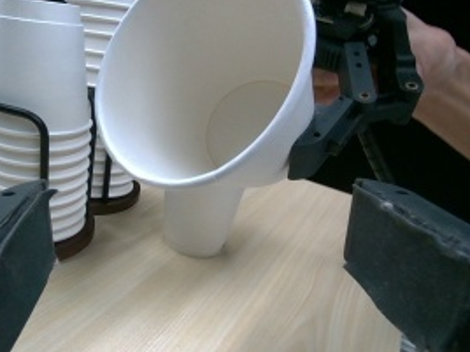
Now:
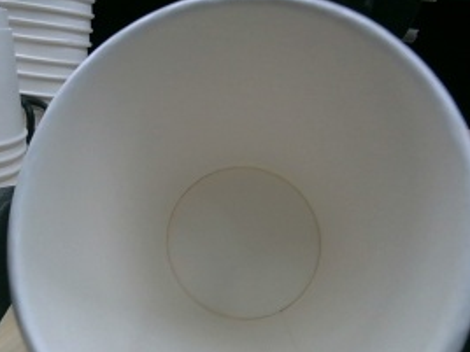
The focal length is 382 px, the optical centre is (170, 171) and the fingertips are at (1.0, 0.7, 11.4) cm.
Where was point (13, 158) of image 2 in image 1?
[81, 145]
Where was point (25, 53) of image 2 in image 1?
[92, 47]
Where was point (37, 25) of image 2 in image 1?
[103, 21]
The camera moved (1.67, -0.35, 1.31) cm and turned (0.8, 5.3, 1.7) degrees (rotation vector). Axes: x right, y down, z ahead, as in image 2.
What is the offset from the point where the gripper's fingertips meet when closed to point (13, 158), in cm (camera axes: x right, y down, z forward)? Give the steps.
Match in image 1: (81, 145)
Lens distortion: small
Corrected for the turn = (81, 145) rotated by (-0.8, -5.3, -1.7) degrees = (42, 153)
Parallax in x = 42 - 13 = 29 px
Pixels from centre = 42 - 170 = -128 px
Depth = (focal length * move right - pixels from centre * move ahead) / parallax = (382 * 1.67 - (-128) * 1.31) / 29 = (637.94 - (-167.68)) / 29 = 805.62 / 29 = 27.8 cm
Right of the camera = (x - centre x) * depth / focal length = (13 - 170) * 27.8 / 382 = -11.4 cm
Down from the camera = (y - centre y) * depth / focal length = (158 - 171) * 27.8 / 382 = -0.9 cm
Offset = (right, down, depth) - fingertips = (-11.4, -0.9, 27.8) - (1.0, 0.7, 11.4) = (-12.4, -1.6, 16.4) cm
If I closed now, would that point be between the fingertips? no
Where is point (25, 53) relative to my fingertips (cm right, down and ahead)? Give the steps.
Match in image 1: (92, 47)
Lens distortion: small
Corrected for the turn = (92, 47) rotated by (-0.8, -5.3, -1.7) degrees = (51, 53)
Parallax in x = 51 - 25 = 26 px
Pixels from centre = 51 - 170 = -119 px
Depth = (focal length * move right - pixels from centre * move ahead) / parallax = (382 * 1.67 - (-119) * 1.31) / 26 = (637.94 - (-155.89)) / 26 = 793.83 / 26 = 30.5 cm
Right of the camera = (x - centre x) * depth / focal length = (25 - 170) * 30.5 / 382 = -11.6 cm
Down from the camera = (y - centre y) * depth / focal length = (53 - 171) * 30.5 / 382 = -9.4 cm
Offset = (right, down, depth) - fingertips = (-11.6, -9.4, 30.5) - (1.0, 0.7, 11.4) = (-12.6, -10.1, 19.1) cm
If I closed now, would that point be between the fingertips? no
